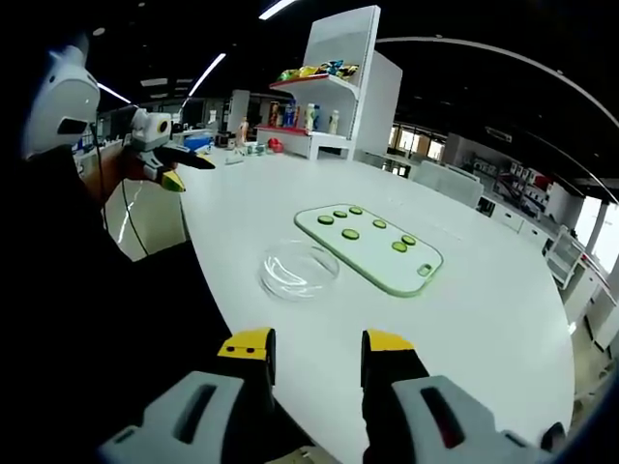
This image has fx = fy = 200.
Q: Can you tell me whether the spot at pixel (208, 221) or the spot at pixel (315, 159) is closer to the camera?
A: The spot at pixel (208, 221) is nearer the lens.
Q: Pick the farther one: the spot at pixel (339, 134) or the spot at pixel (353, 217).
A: The spot at pixel (339, 134) is farther.
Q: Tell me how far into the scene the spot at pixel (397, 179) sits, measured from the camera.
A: I'd estimate 42.1 inches.
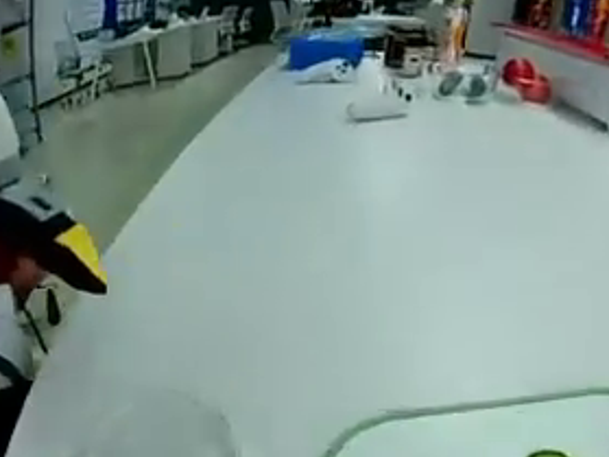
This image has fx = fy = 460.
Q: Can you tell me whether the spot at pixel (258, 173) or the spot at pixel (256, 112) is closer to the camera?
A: The spot at pixel (258, 173) is nearer the lens.
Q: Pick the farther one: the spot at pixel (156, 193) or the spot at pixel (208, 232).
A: The spot at pixel (156, 193) is farther.
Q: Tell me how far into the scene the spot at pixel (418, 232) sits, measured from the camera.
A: I'd estimate 15.4 inches.
